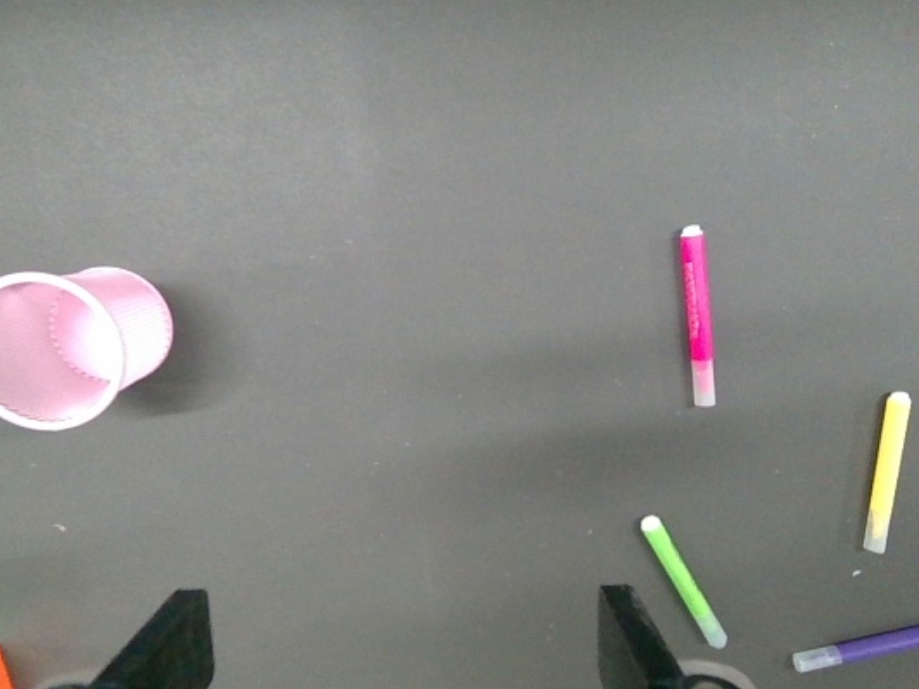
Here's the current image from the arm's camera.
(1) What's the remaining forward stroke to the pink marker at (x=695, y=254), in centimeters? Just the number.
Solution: 32.2
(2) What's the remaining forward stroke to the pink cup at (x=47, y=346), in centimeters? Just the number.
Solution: 28.4
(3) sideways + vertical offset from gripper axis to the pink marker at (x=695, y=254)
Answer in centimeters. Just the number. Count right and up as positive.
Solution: (18.4, 12.3)
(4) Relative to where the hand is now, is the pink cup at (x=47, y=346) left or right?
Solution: left
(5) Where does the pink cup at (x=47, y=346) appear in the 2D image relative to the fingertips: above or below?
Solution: above
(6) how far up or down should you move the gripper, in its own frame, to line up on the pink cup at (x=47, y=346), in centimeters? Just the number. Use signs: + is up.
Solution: 5.9
